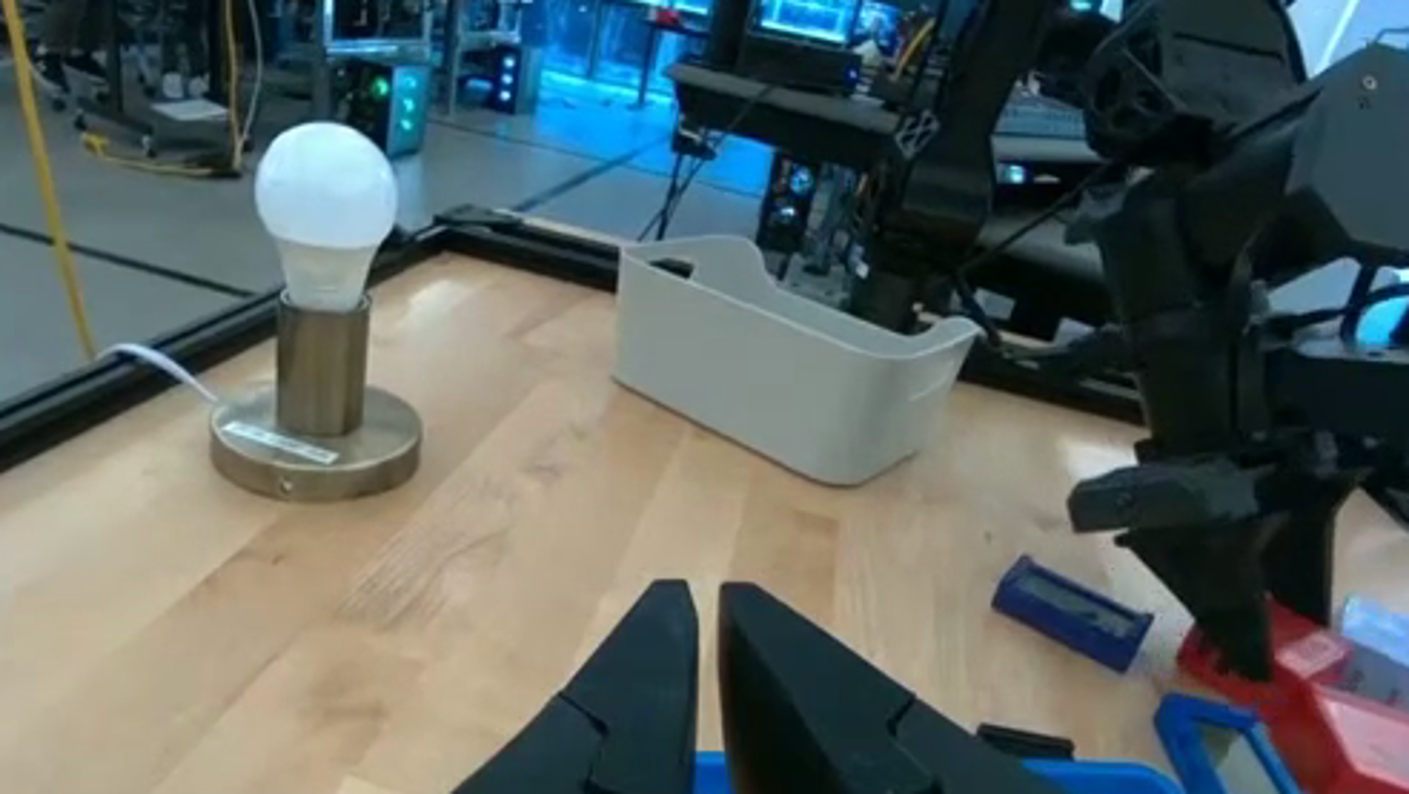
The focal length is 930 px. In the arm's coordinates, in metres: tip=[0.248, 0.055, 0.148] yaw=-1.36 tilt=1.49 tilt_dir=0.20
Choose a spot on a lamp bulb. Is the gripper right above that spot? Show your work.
Lamp bulb: at (327, 193)
Going straight down, the gripper lands: below the picture
Offset right in the picture: about -0.130 m
Offset up in the picture: about 0.298 m
Picture right, in the arm's axes = (cos(yaw), sin(yaw)) = (cos(-1.36), sin(-1.36)) = (0.209, -0.978)
Picture up, in the arm's axes = (-sin(yaw), cos(yaw)) = (0.978, 0.209)
Move = offset right * picture right + offset up * picture up = -0.130 * (0.209, -0.978) + 0.298 * (0.978, 0.209) = (0.264, 0.189) m
Goal = tip + move = (0.248, 0.055) + (0.264, 0.189) = (0.512, 0.244) m
Length of the move = sqrt(0.264^2 + 0.189^2) = 0.325 m
Lined up (within 0.02 m)? 0.325 >= 0.02, so no
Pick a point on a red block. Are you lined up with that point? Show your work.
Red block: at (1370, 766)
Going straight down, the gripper lands: below the picture
Offset right in the picture: about 0.282 m
Offset up in the picture: about 0.162 m
Picture right, in the arm's axes = (cos(yaw), sin(yaw)) = (cos(-1.36), sin(-1.36)) = (0.209, -0.978)
Picture up, in the arm's axes = (-sin(yaw), cos(yaw)) = (0.978, 0.209)
Move = offset right * picture right + offset up * picture up = 0.282 * (0.209, -0.978) + 0.162 * (0.978, 0.209) = (0.217, -0.242) m
Goal = tip + move = (0.248, 0.055) + (0.217, -0.242) = (0.465, -0.187) m
Length of the move = sqrt(0.217^2 + (-0.242)^2) = 0.325 m
Lined up (within 0.02 m)? 0.325 >= 0.02, so no
